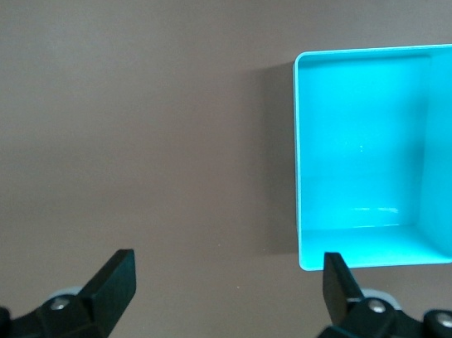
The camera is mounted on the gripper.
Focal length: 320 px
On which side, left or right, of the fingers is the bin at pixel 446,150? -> right
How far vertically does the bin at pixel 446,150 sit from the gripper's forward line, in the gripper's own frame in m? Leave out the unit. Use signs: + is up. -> +0.010
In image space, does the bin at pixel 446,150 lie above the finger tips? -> yes
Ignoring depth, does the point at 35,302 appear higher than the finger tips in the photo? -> no
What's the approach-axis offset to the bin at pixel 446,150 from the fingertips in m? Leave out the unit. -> 0.318
